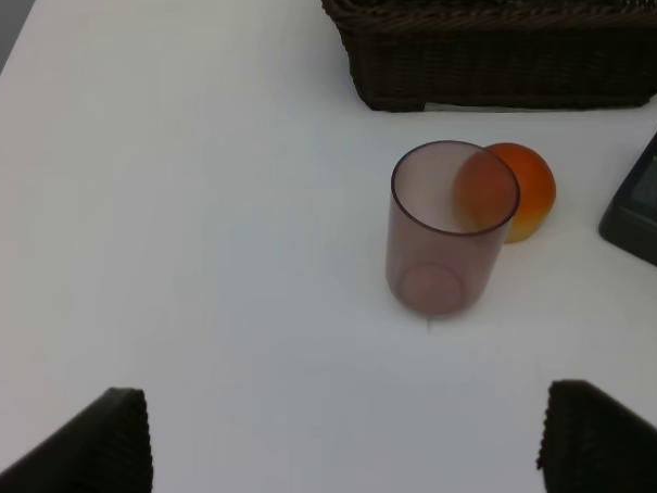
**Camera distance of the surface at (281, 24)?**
About 60.0 cm.

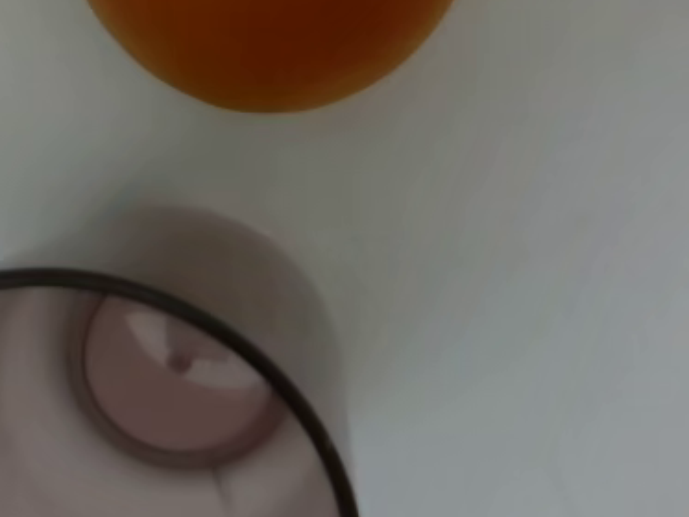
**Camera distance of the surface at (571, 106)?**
About 23.5 cm.

